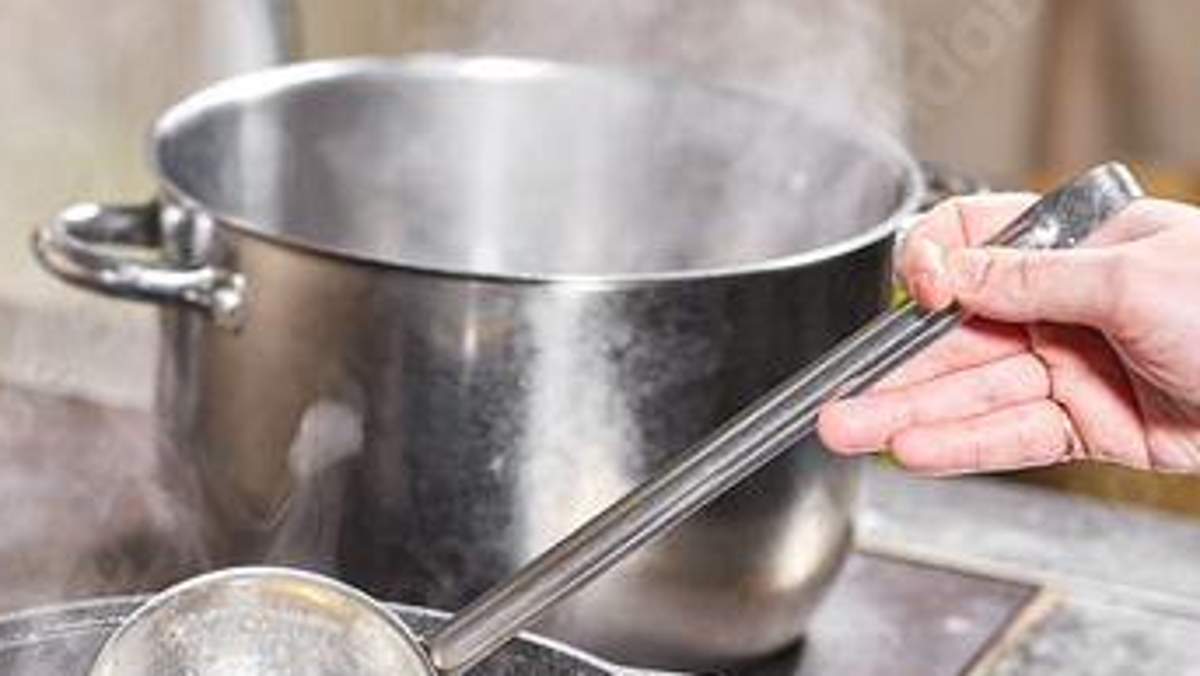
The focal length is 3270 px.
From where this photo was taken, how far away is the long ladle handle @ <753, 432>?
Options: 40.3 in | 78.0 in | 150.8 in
40.3 in
